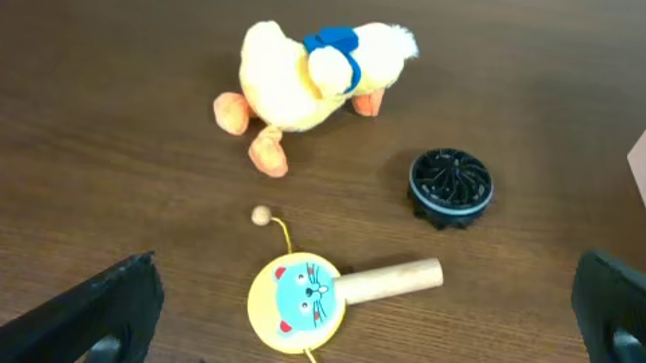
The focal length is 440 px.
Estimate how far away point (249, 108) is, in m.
0.318
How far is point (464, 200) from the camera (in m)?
0.261
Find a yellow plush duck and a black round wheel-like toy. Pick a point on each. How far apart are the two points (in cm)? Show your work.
Yellow plush duck: at (302, 78), depth ≈ 28.0 cm
Black round wheel-like toy: at (451, 188), depth ≈ 26.7 cm
Gap in the image plane ≈ 11.6 cm
Depth gap = 28.0 - 26.7 = 1.3 cm
Straight-line distance = √(gap in the image plane² + depth gap²) = √(11.6² + 1.3²) = 11.7 cm
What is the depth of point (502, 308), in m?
0.236
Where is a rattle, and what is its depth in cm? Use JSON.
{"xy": [302, 293], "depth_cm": 22.1}
